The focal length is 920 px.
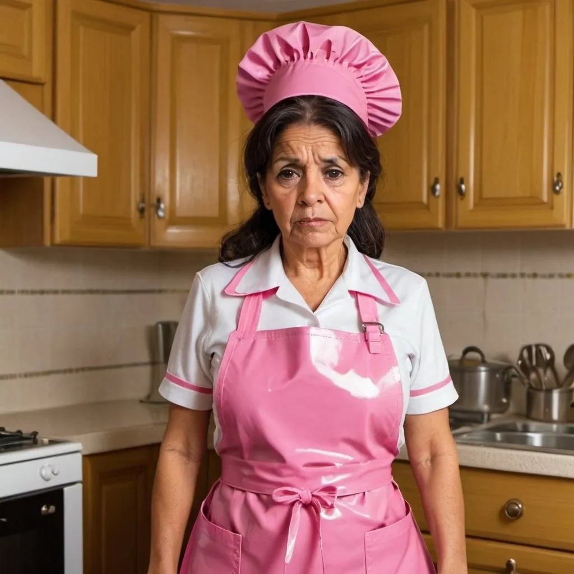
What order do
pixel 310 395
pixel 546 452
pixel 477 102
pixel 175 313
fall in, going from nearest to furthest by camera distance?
pixel 310 395 → pixel 546 452 → pixel 477 102 → pixel 175 313

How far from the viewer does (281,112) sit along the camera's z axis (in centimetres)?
152

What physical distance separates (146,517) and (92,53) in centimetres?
145

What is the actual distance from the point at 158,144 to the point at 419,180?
2.85 feet

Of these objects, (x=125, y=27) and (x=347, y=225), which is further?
(x=125, y=27)

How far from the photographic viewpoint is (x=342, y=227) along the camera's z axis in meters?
1.55

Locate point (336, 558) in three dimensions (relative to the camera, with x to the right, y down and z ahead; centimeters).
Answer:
(8, 44, 148)

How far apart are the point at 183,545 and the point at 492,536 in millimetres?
1025

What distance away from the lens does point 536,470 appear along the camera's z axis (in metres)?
2.30

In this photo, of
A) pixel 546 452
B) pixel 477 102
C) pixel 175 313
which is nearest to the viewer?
pixel 546 452

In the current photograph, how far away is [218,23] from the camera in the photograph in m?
3.10

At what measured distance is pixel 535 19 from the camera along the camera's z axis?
2.66m

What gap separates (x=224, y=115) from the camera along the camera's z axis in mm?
3115

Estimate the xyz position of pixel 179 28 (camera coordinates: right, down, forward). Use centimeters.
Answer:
(-36, -86, 306)

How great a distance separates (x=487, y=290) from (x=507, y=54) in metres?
0.79

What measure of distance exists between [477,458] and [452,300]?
0.87m

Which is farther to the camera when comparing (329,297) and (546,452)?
(546,452)

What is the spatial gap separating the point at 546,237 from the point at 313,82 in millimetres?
1663

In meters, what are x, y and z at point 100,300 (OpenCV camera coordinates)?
(-0.67, 0.05, 3.32)

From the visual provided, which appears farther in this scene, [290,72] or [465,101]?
[465,101]

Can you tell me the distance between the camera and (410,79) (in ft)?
9.39

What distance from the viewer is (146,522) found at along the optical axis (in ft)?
9.40

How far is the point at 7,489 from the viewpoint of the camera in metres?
2.35
